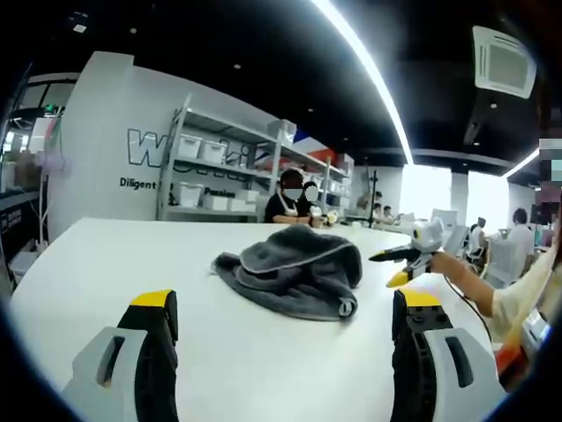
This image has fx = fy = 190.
Distance of the person at 289,200 from the lens?
(A) 0.38 metres
(B) 1.77 metres
(C) 0.82 metres
Answer:
(B) 1.77 metres
Check whether the spot at pixel 212,267 lies at a greater depth than the grey towel at 289,268.
(A) No
(B) Yes
Answer:
(B) Yes
Along the viewing direction, how far away is the spot at pixel 337,69?
(A) 1.98 metres
(B) 4.01 metres
(C) 8.09 metres
Answer:
(A) 1.98 metres
am i right that the spot at pixel 400,313 is further from camera than the spot at pixel 141,160
(A) No
(B) Yes
Answer:
(A) No
What's the range from the camera to the spot at pixel 325,96?
(A) 2.74 metres
(B) 1.35 metres
Answer:
(A) 2.74 metres
How far do you reckon the grey towel at 289,268 is from the person at 289,200?
(A) 1.45 metres
(B) 0.67 metres
(C) 0.31 metres
Answer:
(A) 1.45 metres
Which sits in front relative to the camera, the spot at pixel 254,148 or the spot at pixel 400,304?
(A) the spot at pixel 254,148
(B) the spot at pixel 400,304
Answer:
(B) the spot at pixel 400,304
